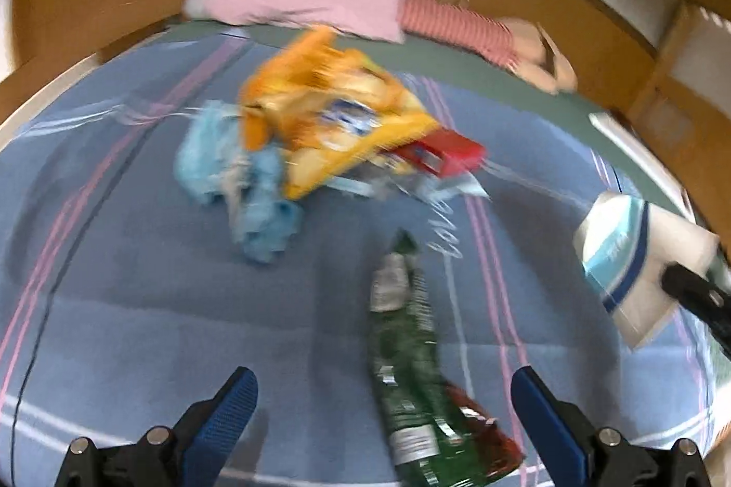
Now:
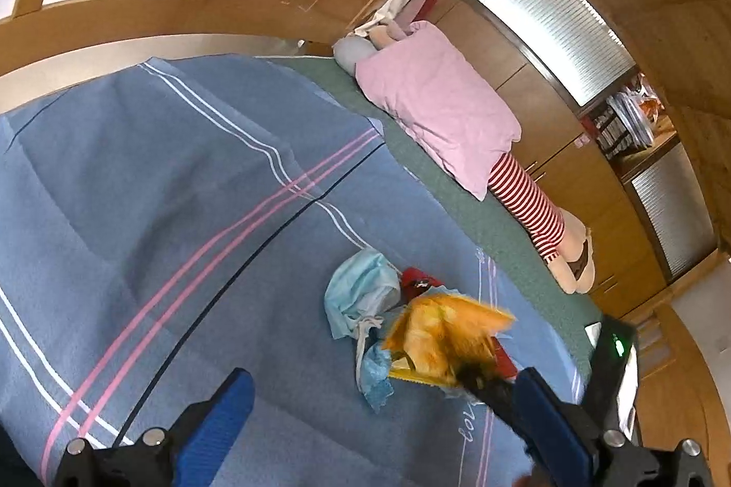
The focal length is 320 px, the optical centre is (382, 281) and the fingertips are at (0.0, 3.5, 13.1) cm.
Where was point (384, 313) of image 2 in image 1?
[256, 153]
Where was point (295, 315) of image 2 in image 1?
[154, 208]
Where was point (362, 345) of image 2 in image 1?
[234, 196]
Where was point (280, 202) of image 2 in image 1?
[132, 135]
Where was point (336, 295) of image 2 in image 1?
[187, 163]
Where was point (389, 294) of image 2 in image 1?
[246, 128]
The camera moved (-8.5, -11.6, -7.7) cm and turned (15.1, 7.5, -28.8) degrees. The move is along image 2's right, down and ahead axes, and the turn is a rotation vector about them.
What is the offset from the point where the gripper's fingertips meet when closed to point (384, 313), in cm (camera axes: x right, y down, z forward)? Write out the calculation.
Same point in image 1: (256, 153)
Lens distortion: too large to triangulate
Estimated depth ~ 30.1 cm
Right of the camera = (x - centre x) * depth / focal length = (384 - 382) * 30.1 / 320 = 0.2 cm
Down from the camera = (y - centre y) * depth / focal length = (313 - 281) * 30.1 / 320 = 3.0 cm
From the fingertips = (right, down, depth) - fingertips = (0.2, 3.0, 30.1) - (0.0, 3.5, 13.1) = (0.2, -0.5, 17.0) cm
Between the fingers? no
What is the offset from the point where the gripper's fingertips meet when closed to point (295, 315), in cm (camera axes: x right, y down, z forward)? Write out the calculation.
Same point in image 1: (154, 208)
Lens distortion: too large to triangulate
Estimated depth ~ 26.1 cm
Right of the camera ~ -7.3 cm
Down from the camera ~ 2.9 cm
From the fingertips = (right, down, depth) - fingertips = (-7.3, 2.9, 26.1) - (0.0, 3.5, 13.1) = (-7.3, -0.6, 13.0) cm
Between the fingers? no
